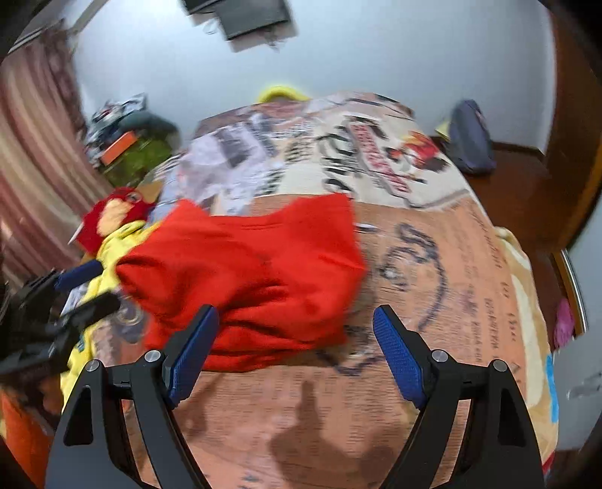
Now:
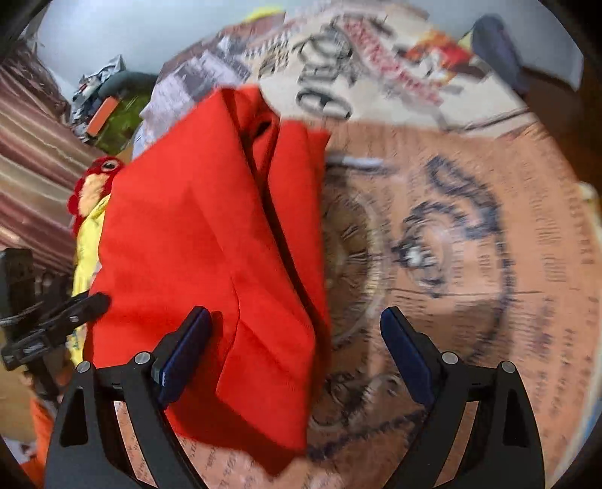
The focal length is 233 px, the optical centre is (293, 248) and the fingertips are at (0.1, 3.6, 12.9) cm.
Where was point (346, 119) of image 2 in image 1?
[351, 200]
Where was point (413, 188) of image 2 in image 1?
[389, 240]
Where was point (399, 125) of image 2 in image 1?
[382, 205]
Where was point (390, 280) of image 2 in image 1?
[376, 283]
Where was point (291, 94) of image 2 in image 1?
[316, 178]
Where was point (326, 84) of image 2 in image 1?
[340, 174]
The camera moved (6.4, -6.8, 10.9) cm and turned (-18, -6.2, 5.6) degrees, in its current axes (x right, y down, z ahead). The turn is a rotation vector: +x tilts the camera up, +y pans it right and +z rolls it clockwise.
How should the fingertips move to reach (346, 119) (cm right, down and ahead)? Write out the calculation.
Same point in image 1: (351, 200)
Lens distortion: too large to triangulate
Depth: about 17.1 cm
Right of the camera: about 4.5 cm
Down from the camera: about -10.9 cm
Offset = (right, down, depth) - fingertips = (4.5, -10.9, 17.1) - (0.1, 3.6, 12.9) = (4.4, -14.5, 4.2) cm
Is that point where the fingertips would close? no
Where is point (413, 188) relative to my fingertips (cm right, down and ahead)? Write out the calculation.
Same point in image 1: (389, 240)
Lens distortion: too large to triangulate
Depth: about 13.9 cm
Right of the camera: about 8.1 cm
Down from the camera: about -4.1 cm
Offset = (right, down, depth) - fingertips = (8.1, -4.1, 13.9) - (0.1, 3.6, 12.9) = (8.0, -7.7, 1.0) cm
Is that point where the fingertips would close? no
